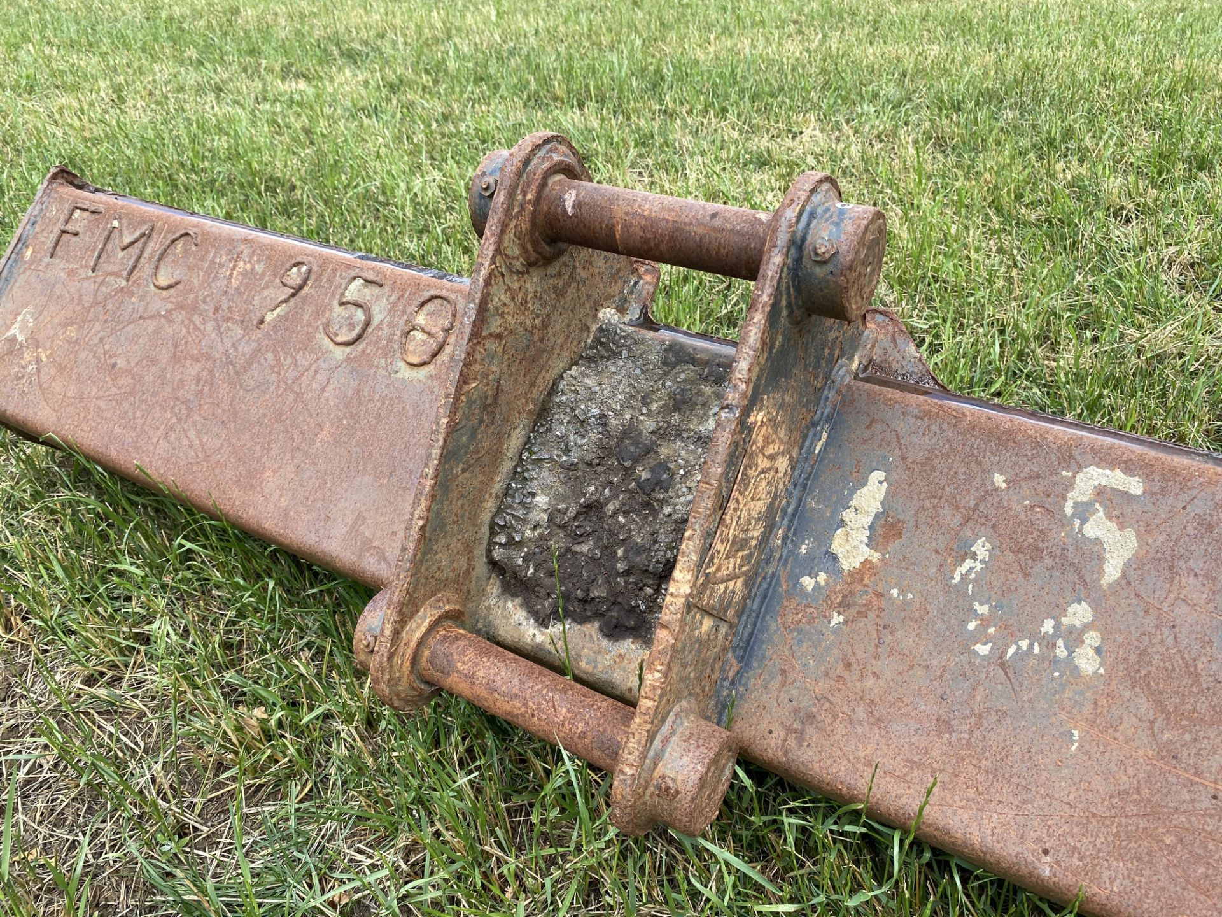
What's the length of the vector from pixel (982, 590) to the dried dirt clump at (611, 479)?
Options: 29.7 centimeters | 58.1 centimeters | 113.6 centimeters | 222.0 centimeters
29.7 centimeters
Determine whether the rusty steel pin at (559, 710) or the dried dirt clump at (611, 479) is closer to the camera.
Options: the dried dirt clump | the rusty steel pin
the rusty steel pin
Judging from the image, how far is the rusty steel pin at (559, 710) from pixel (222, 270)?
Options: 292.0 centimeters | 31.3 centimeters | 138.7 centimeters | 65.9 centimeters
65.9 centimeters
For this image, determine the depth of pixel (892, 514).
Options: 628.1 centimeters | 333.7 centimeters | 94.2 centimeters | 177.3 centimeters
94.2 centimeters
Let me know the depth of pixel (222, 270).
Options: 73.3 centimeters | 130.1 centimeters
130.1 centimeters
Any idea how far pixel (961, 562) is from pixel (892, 514)?
Options: 6.0 centimeters | 4.0 centimeters
6.0 centimeters
